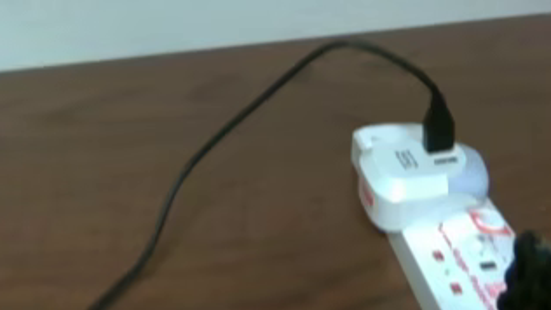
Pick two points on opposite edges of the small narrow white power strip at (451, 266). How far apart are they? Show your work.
Actual size ≈ 6.6 cm
Edges: (412, 288), (514, 234)
Size in the image = √((514 − 412)² + (288 − 234)²) = 115 px
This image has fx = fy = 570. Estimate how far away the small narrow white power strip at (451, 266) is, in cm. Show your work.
Depth = focal length × actual size ÷ size in the image = 570 × 6.6 ÷ 115 = 32.7 cm
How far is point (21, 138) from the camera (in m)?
0.496
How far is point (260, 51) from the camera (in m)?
0.595
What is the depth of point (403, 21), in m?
0.611
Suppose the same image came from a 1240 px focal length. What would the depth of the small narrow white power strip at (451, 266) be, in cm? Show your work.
Depth = focal length × actual size ÷ size in the image = 1240 × 6.6 ÷ 115 = 71.2 cm
